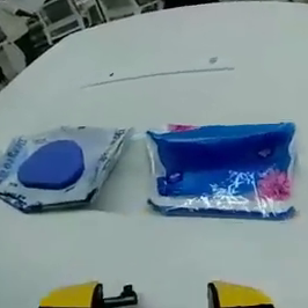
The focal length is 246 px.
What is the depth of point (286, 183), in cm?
18.9
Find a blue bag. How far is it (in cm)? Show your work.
Pixel: (225, 169)
Edges: (221, 125), (221, 215)
Size in pixels = 215 - 125 = 90 px
True size ~ 7.6 cm
Depth = focal length * true size / size in pixels = 246 * 7.6 / 90 = 20.8 cm
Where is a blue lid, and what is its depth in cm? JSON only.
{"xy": [55, 168], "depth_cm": 28.0}
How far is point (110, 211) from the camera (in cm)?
23.1
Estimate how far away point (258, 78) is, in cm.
31.1
